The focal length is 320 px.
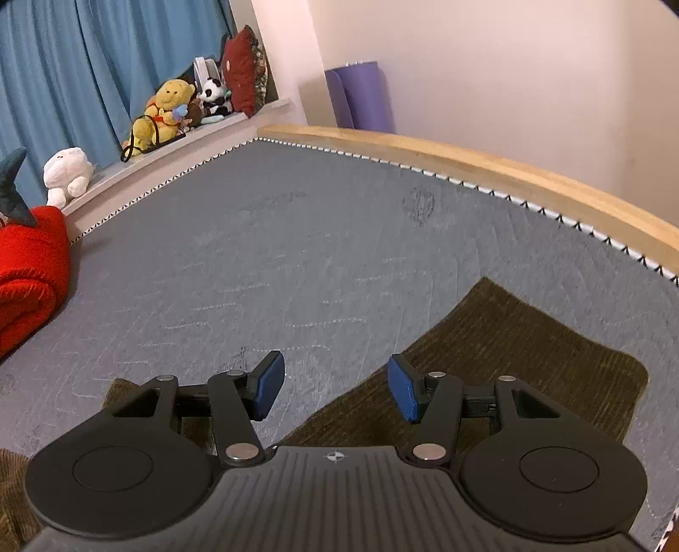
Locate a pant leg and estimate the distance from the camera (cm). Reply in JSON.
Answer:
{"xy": [530, 364], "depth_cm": 23.3}

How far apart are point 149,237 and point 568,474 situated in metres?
0.83

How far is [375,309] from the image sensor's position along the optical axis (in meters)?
0.34

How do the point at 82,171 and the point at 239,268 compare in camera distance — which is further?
the point at 82,171

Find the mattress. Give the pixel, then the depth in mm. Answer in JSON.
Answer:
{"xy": [297, 254], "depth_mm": 454}

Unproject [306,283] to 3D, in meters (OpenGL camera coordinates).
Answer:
(-0.040, 0.002, -0.400)

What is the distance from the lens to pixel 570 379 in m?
0.21

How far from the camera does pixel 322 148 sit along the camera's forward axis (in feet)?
2.69

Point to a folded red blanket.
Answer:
(29, 276)

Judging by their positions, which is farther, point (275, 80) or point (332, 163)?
point (275, 80)

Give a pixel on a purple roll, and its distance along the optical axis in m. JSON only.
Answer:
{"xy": [361, 98], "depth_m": 0.882}

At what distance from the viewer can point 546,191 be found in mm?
373

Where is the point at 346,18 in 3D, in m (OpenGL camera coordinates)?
(0.031, 0.960, -0.845)

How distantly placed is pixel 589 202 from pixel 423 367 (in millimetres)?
339

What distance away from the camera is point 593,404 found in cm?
18.3

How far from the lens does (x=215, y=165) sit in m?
1.01

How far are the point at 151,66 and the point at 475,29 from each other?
1546mm

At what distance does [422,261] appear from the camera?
37.7 centimetres

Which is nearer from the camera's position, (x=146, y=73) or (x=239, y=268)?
(x=239, y=268)

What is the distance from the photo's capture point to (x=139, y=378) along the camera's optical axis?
1.095ft

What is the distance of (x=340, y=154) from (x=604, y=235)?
24.73 inches
